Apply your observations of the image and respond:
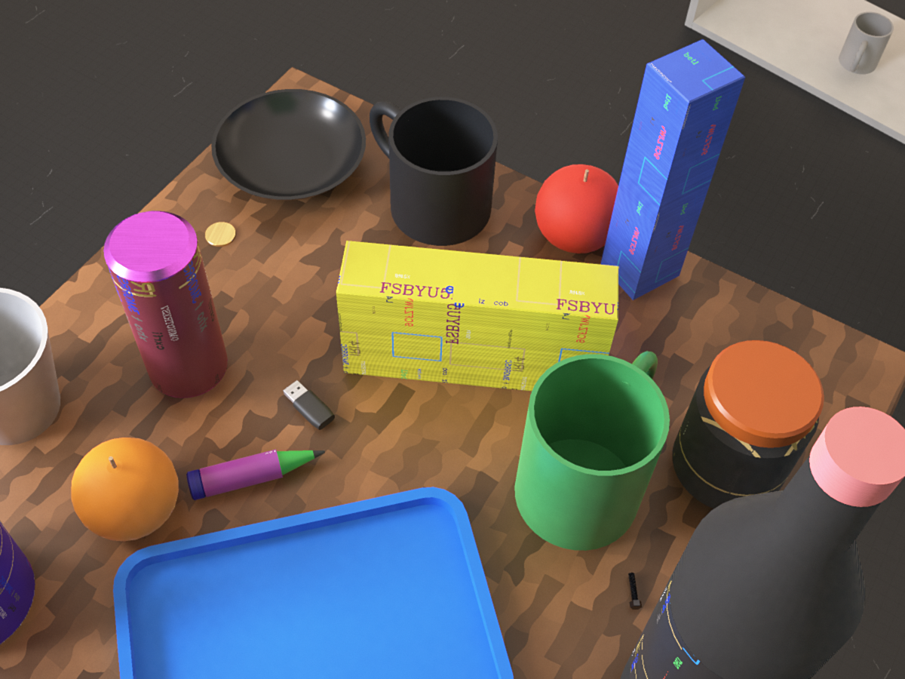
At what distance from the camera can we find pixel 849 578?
42.4cm

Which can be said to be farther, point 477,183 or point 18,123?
point 18,123

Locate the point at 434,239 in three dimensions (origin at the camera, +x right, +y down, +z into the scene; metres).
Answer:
(-0.013, -0.073, 0.793)

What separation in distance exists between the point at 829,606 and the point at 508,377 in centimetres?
32.3

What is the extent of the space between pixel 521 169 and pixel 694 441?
114.8 centimetres

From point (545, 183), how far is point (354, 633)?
342 millimetres

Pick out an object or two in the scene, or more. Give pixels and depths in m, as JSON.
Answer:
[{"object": "coin", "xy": [220, 234], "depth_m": 0.795}, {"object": "bolt", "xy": [633, 593], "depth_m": 0.645}]

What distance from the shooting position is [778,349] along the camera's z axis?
0.64 metres

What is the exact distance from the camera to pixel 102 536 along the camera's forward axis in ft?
2.08

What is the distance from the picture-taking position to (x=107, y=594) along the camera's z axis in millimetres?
639

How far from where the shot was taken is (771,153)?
1782 mm

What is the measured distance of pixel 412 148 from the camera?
31.77 inches

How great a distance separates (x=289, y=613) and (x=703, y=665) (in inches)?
10.25

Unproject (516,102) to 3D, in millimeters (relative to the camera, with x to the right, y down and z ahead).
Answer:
(108, -403, 1832)

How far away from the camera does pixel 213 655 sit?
2.026 ft

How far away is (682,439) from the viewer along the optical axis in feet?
2.19

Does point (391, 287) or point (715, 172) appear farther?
point (715, 172)

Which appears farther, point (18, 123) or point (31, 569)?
point (18, 123)
